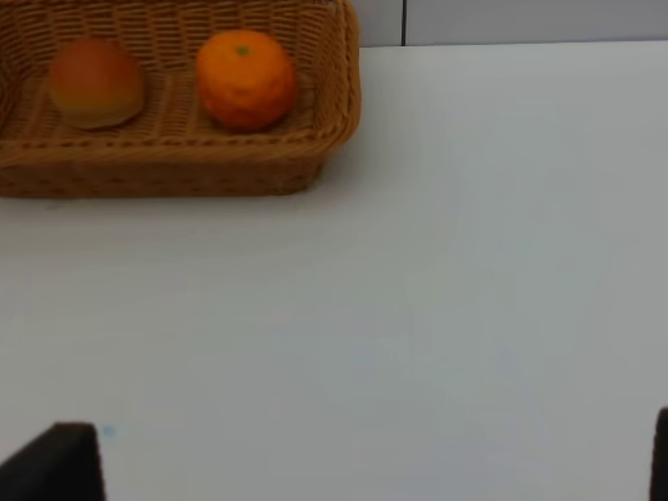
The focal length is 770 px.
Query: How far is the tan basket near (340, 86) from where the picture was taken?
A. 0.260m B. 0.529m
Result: B
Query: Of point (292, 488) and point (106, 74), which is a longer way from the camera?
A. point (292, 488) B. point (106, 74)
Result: B
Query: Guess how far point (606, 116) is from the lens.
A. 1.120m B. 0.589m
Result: B
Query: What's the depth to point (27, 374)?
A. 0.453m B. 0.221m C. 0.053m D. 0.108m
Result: A
